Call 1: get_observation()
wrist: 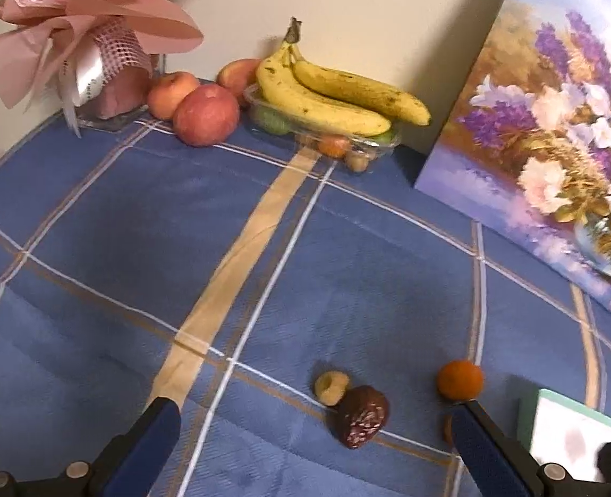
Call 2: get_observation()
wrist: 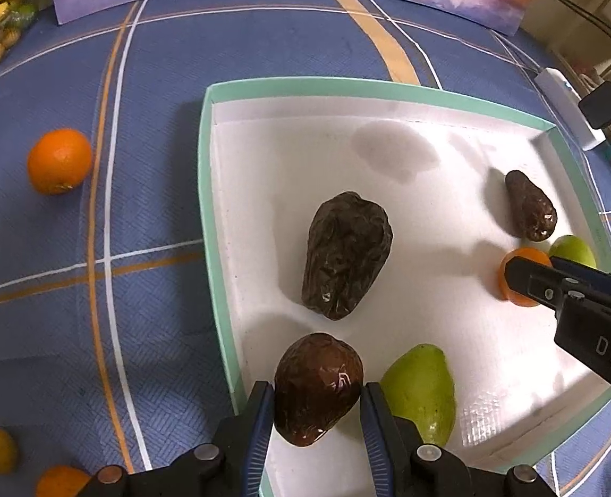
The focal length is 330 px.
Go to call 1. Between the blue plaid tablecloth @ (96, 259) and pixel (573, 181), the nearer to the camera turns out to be the blue plaid tablecloth @ (96, 259).
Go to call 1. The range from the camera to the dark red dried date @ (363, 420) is 18.7 cm.
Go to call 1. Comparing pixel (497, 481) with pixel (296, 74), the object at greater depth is pixel (296, 74).
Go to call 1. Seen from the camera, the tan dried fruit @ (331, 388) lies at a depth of 20.5 cm.
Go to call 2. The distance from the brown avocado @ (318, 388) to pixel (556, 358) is 18.3 cm.
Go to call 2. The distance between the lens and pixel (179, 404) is 12.4 cm.
